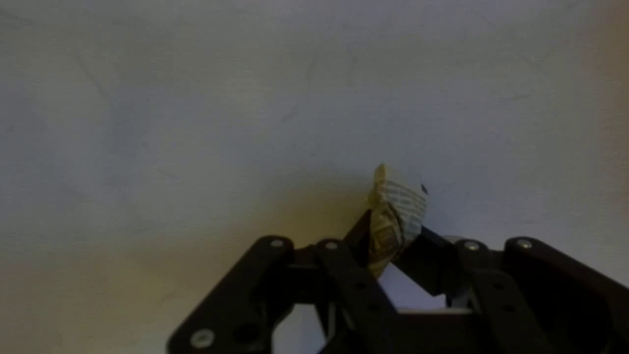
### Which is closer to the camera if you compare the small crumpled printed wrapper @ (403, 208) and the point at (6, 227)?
It looks like the small crumpled printed wrapper @ (403, 208) is nearer.

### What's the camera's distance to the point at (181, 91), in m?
It's about 0.149 m away.

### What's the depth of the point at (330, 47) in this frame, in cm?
Roughly 14.5 cm.

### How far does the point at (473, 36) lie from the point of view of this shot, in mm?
I'd estimate 144 mm.

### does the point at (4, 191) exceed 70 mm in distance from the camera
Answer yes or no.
Yes.

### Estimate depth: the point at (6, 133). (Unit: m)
Around 0.154 m.

